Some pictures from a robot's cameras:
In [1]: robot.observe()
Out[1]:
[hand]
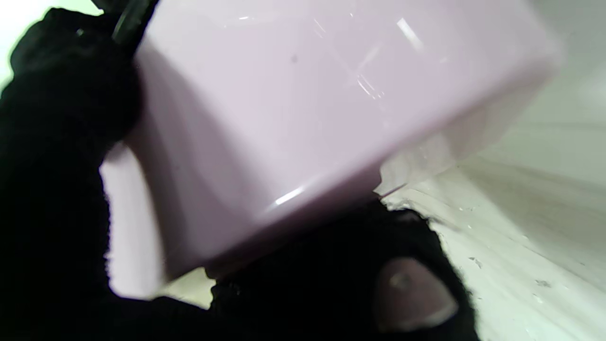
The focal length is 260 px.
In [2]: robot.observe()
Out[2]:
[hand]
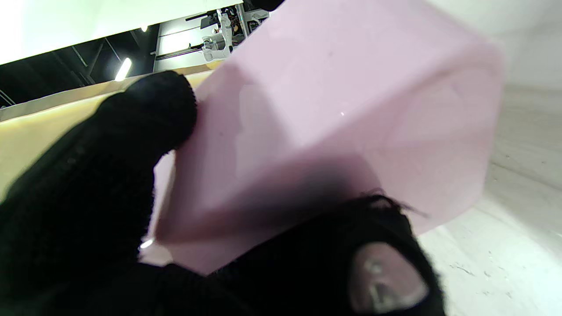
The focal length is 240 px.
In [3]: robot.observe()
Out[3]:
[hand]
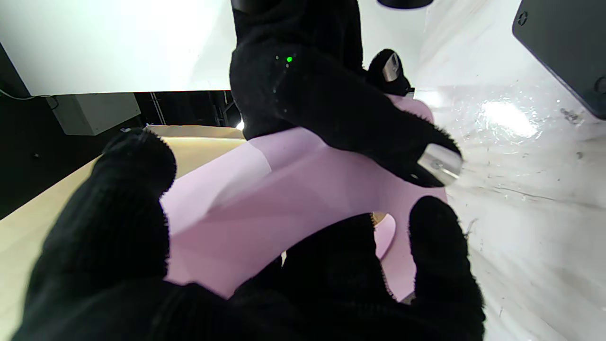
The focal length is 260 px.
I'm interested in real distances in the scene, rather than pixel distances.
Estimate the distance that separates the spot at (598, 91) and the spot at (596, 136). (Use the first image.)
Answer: 0.8 inches.
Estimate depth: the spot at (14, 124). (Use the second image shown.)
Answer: 36.5 inches.
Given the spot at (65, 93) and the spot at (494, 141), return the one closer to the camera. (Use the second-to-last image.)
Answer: The spot at (494, 141).
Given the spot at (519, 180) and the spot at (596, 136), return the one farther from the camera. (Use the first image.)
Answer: The spot at (519, 180).
